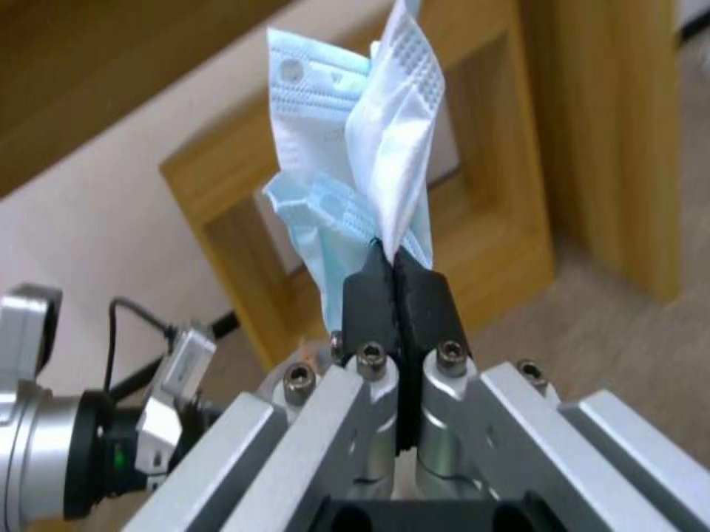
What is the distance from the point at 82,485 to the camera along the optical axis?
232mm

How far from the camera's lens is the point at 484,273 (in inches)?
28.31

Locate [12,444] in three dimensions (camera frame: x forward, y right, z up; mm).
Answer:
(218, -212, -84)

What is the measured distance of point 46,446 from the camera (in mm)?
225

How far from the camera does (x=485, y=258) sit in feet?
2.326

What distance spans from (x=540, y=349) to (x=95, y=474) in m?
0.688

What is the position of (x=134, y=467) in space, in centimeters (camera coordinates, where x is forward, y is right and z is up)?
(25.0, -15.8, -10.8)

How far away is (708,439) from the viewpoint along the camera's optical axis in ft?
1.568

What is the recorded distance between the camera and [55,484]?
22.5 centimetres

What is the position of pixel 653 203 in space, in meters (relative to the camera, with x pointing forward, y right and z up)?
(0.552, 0.465, 0.071)

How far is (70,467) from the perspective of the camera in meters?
0.229

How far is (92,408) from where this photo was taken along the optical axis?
0.246 metres

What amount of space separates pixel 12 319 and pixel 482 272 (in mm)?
684

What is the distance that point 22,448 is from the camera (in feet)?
0.719

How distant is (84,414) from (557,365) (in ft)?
2.225

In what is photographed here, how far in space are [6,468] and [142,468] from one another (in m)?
0.072
